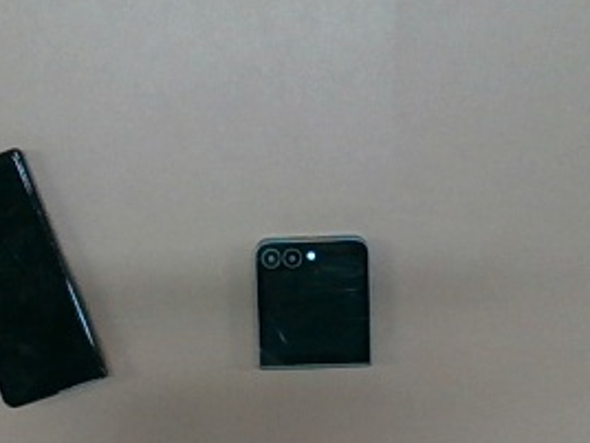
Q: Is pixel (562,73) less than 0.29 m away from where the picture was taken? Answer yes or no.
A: No.
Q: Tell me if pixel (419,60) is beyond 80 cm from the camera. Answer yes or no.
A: No.
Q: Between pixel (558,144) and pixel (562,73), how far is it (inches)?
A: 1.7 in.
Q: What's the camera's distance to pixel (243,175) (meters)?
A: 0.538 m.
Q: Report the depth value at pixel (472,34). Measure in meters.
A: 0.531 m.
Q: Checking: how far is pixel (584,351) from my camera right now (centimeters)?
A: 56.2 cm.
